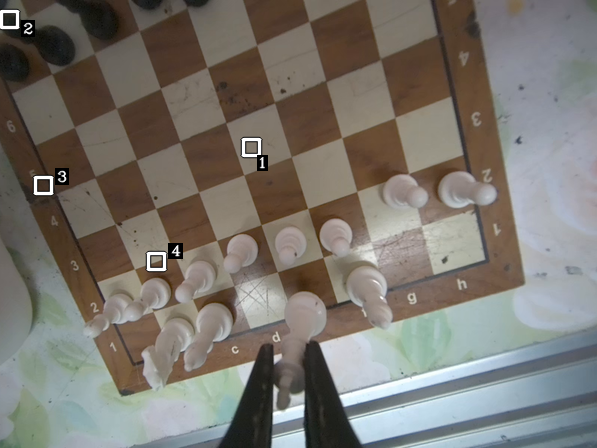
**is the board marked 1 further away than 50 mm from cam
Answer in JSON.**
{"answer": true}

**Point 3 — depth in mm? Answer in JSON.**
{"answer_mm": 132}

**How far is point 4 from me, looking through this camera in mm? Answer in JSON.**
{"answer_mm": 138}

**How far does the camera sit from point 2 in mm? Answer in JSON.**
{"answer_mm": 95}

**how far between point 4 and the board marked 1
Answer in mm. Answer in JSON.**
{"answer_mm": 79}

